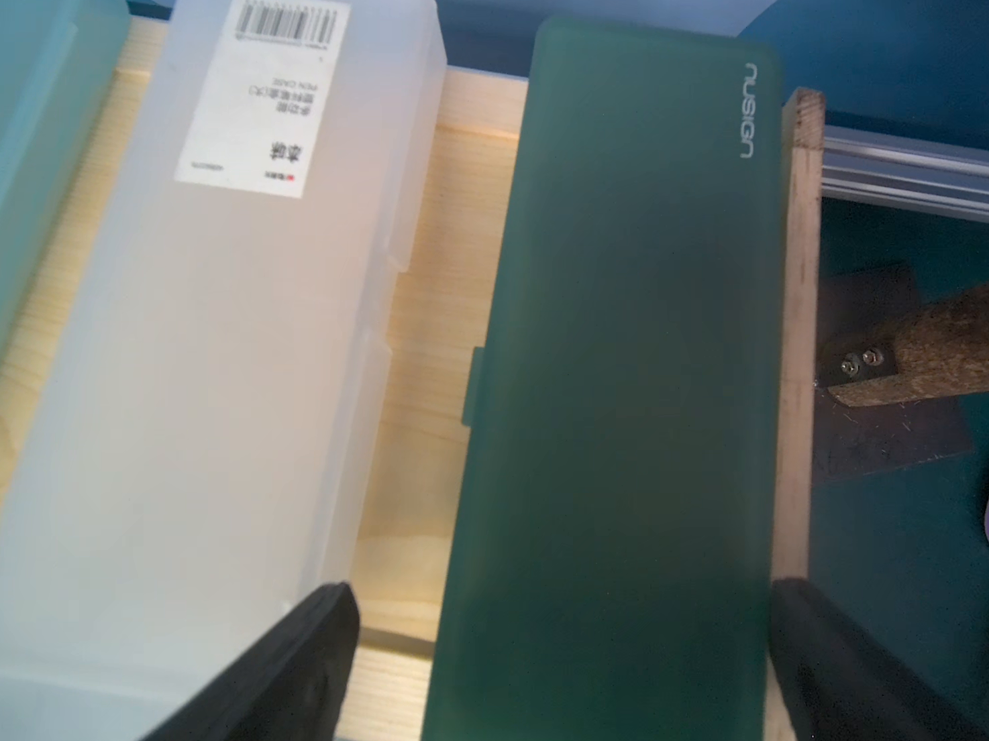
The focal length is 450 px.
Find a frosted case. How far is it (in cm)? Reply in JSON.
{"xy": [200, 325], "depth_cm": 11.5}
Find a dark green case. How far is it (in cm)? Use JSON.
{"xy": [618, 396], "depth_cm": 11.0}
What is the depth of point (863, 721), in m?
0.067
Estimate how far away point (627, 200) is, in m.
0.121
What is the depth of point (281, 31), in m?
0.131
